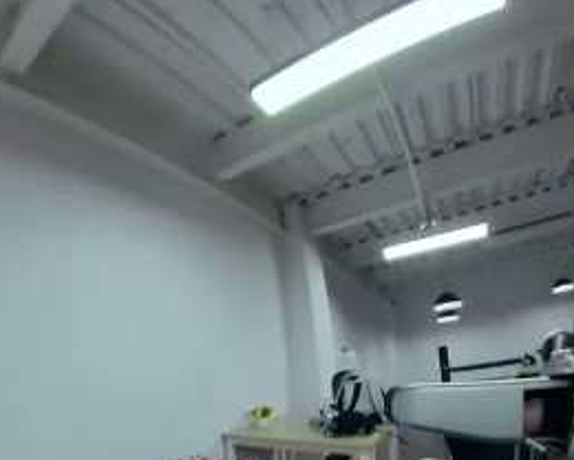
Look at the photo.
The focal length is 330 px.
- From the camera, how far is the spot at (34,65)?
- 1.389 m.
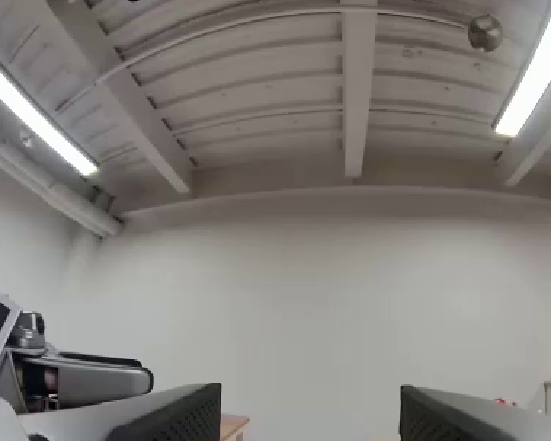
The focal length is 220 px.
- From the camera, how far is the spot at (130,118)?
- 1.564 m.
